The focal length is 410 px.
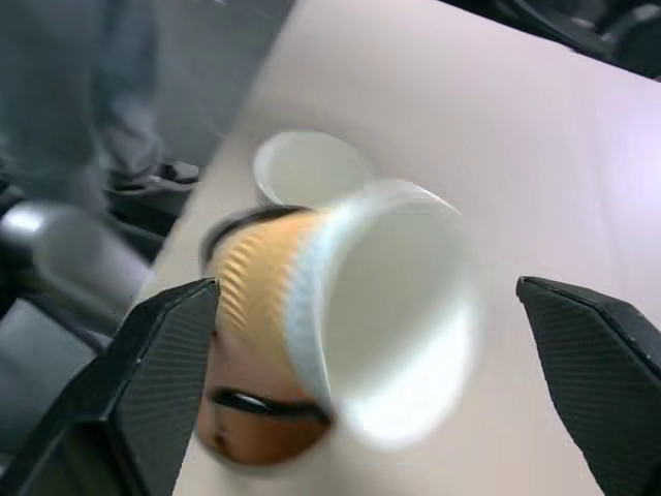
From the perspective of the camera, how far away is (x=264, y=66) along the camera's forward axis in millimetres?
428

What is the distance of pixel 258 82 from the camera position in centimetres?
41.0

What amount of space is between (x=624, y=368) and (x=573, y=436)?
2.3 centimetres

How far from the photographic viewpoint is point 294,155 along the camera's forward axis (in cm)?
27.3

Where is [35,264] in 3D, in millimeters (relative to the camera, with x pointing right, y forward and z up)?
(-274, 376, -13)

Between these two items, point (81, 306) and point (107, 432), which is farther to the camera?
point (81, 306)

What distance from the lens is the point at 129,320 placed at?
7.4 cm

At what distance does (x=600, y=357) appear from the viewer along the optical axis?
0.072m

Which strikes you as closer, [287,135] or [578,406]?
[578,406]

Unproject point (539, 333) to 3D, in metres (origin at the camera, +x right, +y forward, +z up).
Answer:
(0.049, 0.094, -0.019)

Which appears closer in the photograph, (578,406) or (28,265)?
(578,406)

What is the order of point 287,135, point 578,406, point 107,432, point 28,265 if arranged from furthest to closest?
point 28,265
point 287,135
point 578,406
point 107,432

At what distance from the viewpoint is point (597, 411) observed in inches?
2.86

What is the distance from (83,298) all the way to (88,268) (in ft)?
0.105

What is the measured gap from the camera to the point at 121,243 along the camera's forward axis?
1.503 feet

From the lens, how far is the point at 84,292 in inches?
16.40

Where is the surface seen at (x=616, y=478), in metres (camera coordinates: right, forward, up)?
(0.049, 0.068, -0.038)

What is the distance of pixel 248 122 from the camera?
375mm

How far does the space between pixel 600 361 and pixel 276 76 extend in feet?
1.360

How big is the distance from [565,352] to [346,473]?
0.193 m

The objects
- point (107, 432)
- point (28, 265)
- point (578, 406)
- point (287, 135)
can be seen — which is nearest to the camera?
point (107, 432)
